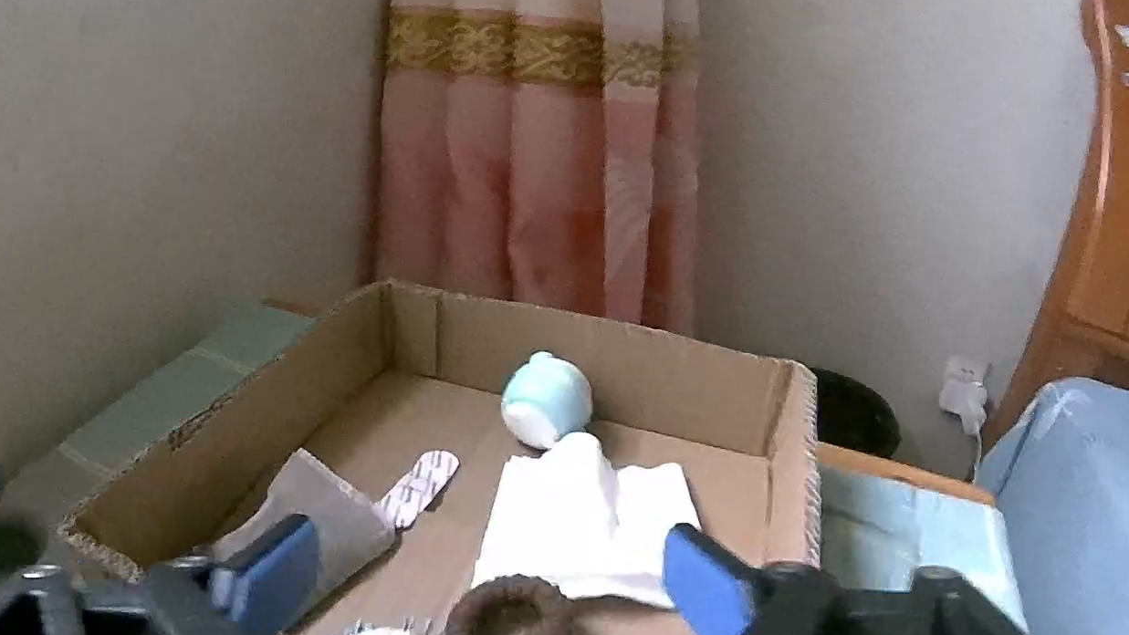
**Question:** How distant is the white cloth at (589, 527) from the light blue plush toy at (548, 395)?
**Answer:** 81 millimeters

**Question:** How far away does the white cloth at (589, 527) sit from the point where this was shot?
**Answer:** 286 millimeters

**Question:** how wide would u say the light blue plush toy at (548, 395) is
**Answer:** 47 millimeters

